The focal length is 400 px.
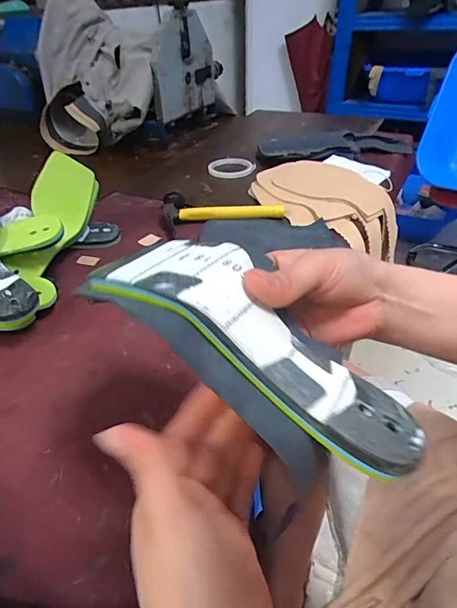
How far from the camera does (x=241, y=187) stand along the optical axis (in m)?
0.775

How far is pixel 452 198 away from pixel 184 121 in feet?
3.342

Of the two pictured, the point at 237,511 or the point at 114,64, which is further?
the point at 114,64

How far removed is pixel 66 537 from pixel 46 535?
0.015 metres

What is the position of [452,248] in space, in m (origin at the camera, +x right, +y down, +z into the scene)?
(0.987, -0.244, 1.761)

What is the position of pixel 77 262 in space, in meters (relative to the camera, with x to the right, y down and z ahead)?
(-0.211, -0.058, 0.558)

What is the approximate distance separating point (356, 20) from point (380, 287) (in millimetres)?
2129

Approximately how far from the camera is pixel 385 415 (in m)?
0.215

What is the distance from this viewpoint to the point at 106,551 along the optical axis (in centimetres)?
28.2

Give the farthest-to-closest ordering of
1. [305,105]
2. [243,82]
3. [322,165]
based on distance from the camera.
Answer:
[243,82]
[305,105]
[322,165]

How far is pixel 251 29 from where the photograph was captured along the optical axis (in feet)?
7.494

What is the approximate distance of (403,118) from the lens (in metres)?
1.819

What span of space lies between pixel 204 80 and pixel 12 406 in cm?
90.2

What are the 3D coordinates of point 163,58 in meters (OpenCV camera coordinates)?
(-0.137, -0.517, 0.837)

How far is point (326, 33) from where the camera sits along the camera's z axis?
211.8 centimetres

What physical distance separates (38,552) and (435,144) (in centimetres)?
158.9

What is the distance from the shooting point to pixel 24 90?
0.988 metres

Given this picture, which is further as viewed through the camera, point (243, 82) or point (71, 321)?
point (243, 82)

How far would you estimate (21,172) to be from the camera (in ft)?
2.970

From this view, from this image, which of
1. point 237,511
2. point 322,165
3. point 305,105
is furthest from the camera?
point 305,105

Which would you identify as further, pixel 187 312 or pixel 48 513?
pixel 48 513

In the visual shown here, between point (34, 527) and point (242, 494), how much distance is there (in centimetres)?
16.5

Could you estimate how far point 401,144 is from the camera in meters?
0.911
